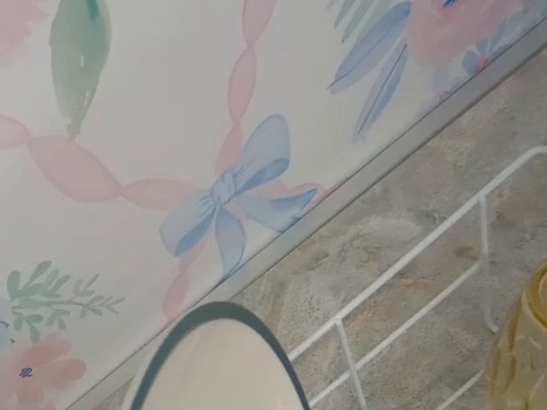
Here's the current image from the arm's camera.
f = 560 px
The spot at pixel (512,145) appears at a camera distance of 0.604 metres.
Along the camera's viewing axis, the spot at pixel (111,109) is 0.423 metres out.
The spot at pixel (32,136) has a depth from the camera of 0.385 metres.
The range from the camera to the spot at pixel (493,65) is 0.686 metres.
Between the spot at pixel (388,321) and the spot at pixel (540,318), the more distant from the lens is the spot at pixel (388,321).
The actual distance between the spot at pixel (540,318) and the spot at pixel (388,321) is close to 0.156 metres.
